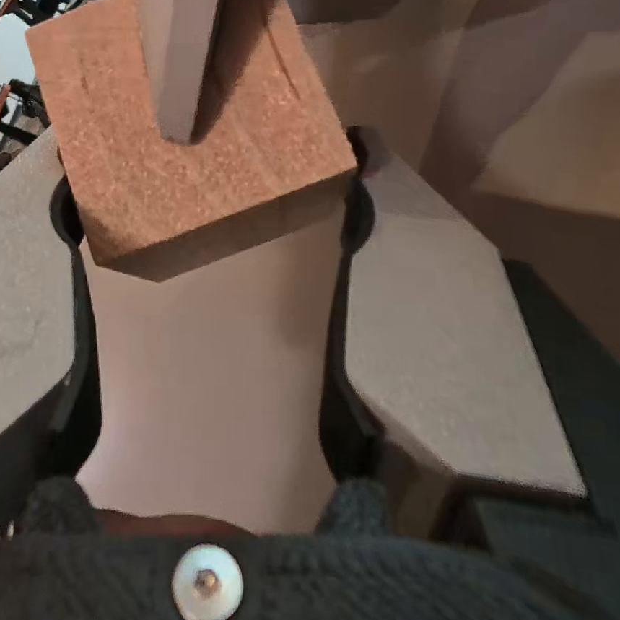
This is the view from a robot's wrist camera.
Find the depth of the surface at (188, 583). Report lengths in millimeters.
approximately 57 mm
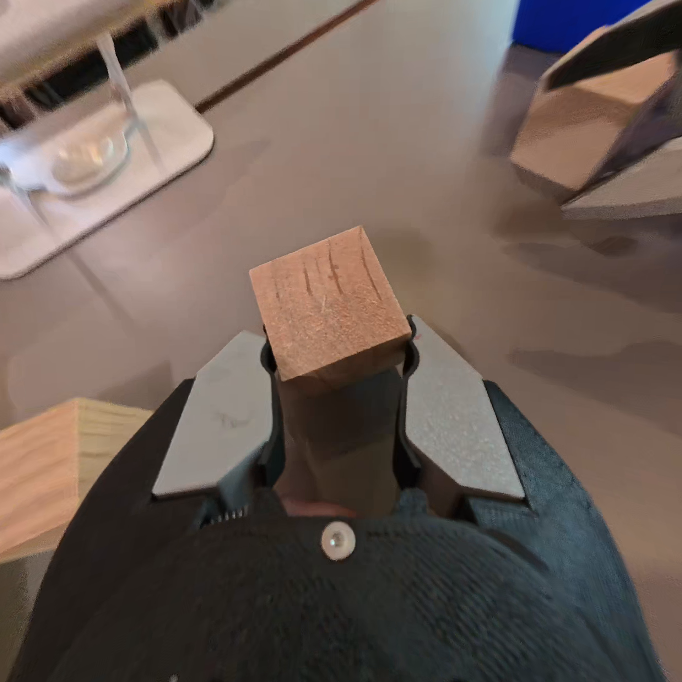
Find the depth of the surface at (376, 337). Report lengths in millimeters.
approximately 103 mm
